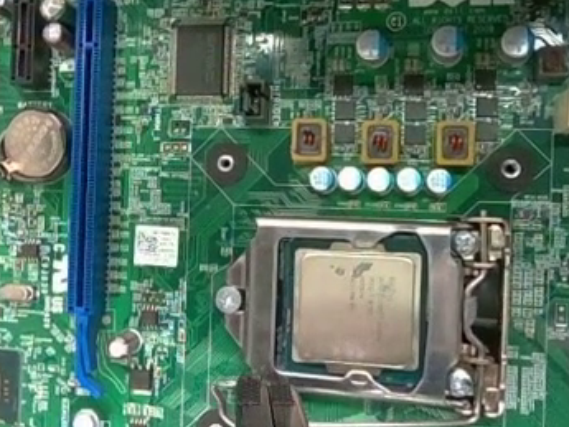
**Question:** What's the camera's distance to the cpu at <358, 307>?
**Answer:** Around 6.8 inches.

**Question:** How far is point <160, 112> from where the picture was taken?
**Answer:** Around 7.3 inches.

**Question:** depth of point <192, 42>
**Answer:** Around 7.3 inches.

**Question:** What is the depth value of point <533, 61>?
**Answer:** Around 6.7 inches.

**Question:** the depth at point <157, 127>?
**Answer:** Around 7.3 inches.

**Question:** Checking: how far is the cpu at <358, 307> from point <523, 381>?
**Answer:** Around 1.8 inches.

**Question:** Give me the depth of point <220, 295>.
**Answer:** Around 7.2 inches.

